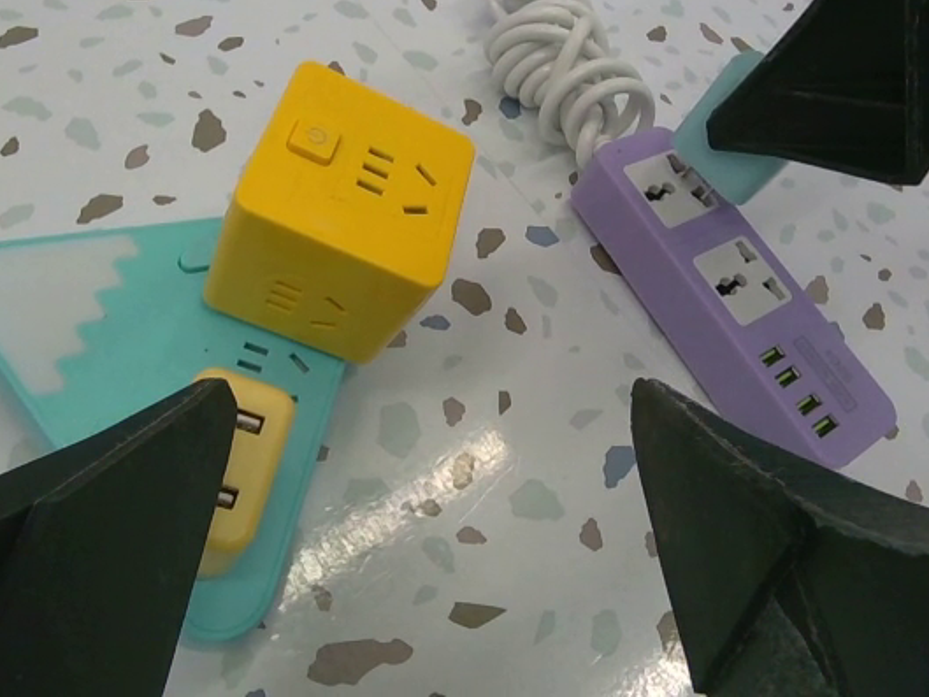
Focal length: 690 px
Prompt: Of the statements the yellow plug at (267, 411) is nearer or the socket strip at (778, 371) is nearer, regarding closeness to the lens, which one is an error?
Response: the socket strip is nearer

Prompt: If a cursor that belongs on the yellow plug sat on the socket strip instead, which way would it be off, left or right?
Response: right

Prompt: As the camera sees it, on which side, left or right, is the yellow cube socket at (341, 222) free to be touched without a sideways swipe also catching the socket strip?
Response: left

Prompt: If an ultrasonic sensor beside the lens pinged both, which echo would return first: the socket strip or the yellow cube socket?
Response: the yellow cube socket

